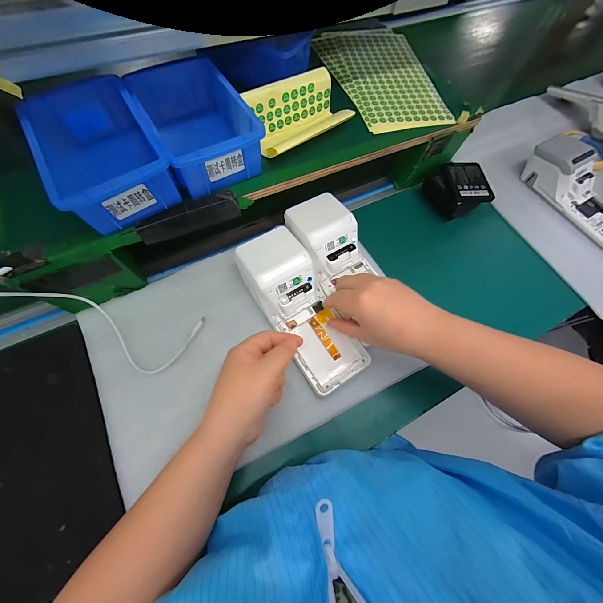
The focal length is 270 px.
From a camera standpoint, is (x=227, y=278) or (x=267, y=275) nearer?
(x=267, y=275)

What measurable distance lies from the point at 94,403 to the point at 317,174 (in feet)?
1.186

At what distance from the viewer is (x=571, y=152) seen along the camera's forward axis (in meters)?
0.436

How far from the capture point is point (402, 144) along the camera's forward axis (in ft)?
1.164

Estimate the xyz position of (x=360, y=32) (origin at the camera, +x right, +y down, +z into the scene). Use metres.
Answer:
(0.098, -0.441, 0.444)

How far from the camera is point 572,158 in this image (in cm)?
42.6

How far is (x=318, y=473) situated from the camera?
0.673 feet

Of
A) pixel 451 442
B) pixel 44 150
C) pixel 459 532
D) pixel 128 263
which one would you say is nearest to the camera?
pixel 459 532

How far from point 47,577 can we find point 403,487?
1.040ft

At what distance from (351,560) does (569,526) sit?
12.8 cm

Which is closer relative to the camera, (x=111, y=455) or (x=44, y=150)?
(x=44, y=150)

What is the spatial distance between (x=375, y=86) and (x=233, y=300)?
0.364 m

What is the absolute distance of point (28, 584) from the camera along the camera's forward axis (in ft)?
0.768

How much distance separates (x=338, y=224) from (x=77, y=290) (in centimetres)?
31.6

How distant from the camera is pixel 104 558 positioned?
0.191 metres

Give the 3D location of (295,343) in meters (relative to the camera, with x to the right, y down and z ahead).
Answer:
(-0.006, 0.044, 0.280)

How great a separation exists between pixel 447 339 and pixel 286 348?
15.0 centimetres

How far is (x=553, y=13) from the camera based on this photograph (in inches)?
36.48

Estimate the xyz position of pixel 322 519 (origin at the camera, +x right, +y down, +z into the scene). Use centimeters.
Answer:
(1.3, 13.3, 16.5)

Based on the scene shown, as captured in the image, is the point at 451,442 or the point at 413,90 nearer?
the point at 413,90

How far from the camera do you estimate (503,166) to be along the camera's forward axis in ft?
1.635

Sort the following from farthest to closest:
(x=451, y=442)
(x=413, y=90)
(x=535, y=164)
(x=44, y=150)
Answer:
(x=451, y=442) > (x=535, y=164) > (x=413, y=90) > (x=44, y=150)

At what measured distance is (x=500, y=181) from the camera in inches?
19.49
